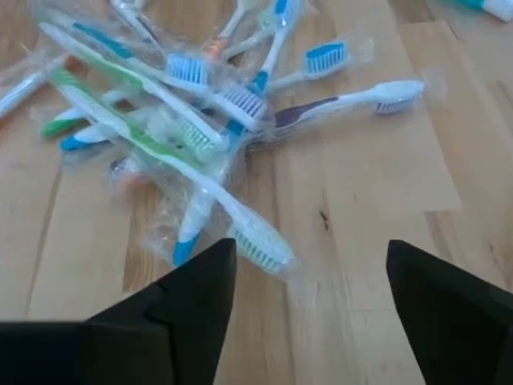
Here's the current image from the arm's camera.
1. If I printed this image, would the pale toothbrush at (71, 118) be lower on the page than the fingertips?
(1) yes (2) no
2
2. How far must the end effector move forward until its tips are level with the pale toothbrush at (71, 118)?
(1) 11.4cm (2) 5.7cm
1
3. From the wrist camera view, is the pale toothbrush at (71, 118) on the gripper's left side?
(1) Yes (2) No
1
